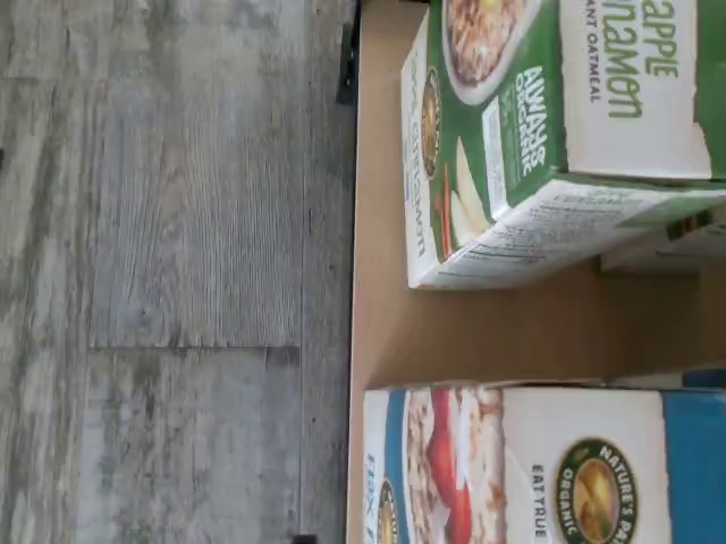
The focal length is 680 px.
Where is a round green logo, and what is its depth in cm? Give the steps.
Location: (596, 501)
Edges: (556, 491), (635, 491)
Size in the image = 635 - 556 = 79 px
True size ≈ 2.0 cm
Distance from the camera = focal length · true size / size in the image = 680 · 2.0 / 79 = 17.2 cm
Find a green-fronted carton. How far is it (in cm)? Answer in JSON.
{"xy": [565, 121], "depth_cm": 18.3}
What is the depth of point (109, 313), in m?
0.436
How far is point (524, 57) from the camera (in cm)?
19.7
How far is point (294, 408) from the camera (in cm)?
43.8
